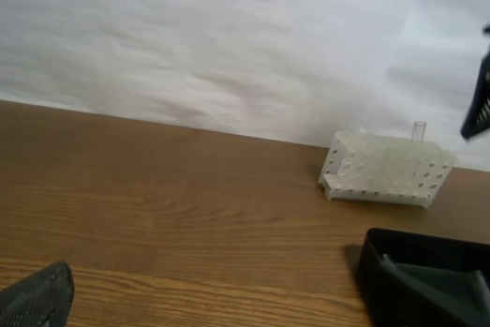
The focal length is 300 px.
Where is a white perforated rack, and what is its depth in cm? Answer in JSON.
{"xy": [379, 169], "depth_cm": 45.8}
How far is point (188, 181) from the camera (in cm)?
46.5
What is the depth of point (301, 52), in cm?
55.9
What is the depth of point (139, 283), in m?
0.30
